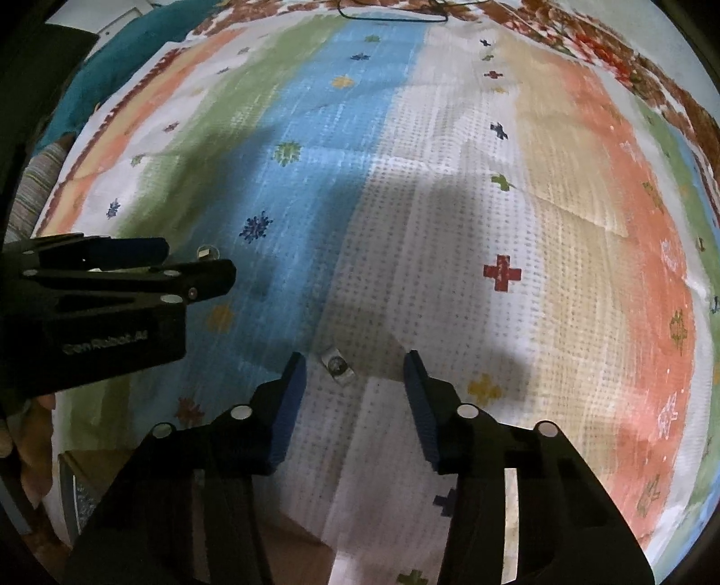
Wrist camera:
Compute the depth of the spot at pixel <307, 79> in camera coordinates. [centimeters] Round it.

21 cm

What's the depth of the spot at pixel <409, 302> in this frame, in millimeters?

130 mm

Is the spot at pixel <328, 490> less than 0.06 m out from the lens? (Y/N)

N

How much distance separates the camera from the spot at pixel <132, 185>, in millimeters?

186 mm

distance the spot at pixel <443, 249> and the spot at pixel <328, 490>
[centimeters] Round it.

13 cm

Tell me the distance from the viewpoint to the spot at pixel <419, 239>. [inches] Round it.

5 in

